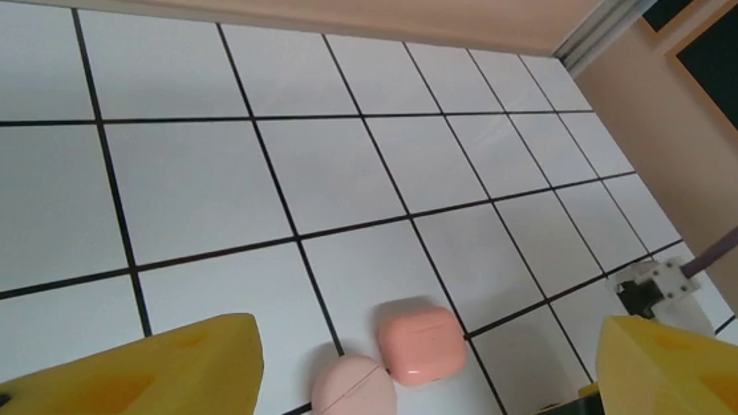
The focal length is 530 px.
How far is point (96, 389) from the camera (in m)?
0.067
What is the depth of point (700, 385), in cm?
6.6
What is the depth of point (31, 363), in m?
0.236
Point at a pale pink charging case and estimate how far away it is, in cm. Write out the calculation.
Pixel: (422, 348)
Edges: (414, 313), (431, 380)
Size in pixels = sqrt((431 - 414)^2 + (380 - 313)^2) = 69 px
True size: about 4.1 cm
Distance from the camera = focal length * true size / size in pixels = 530 * 4.1 / 69 = 31.5 cm
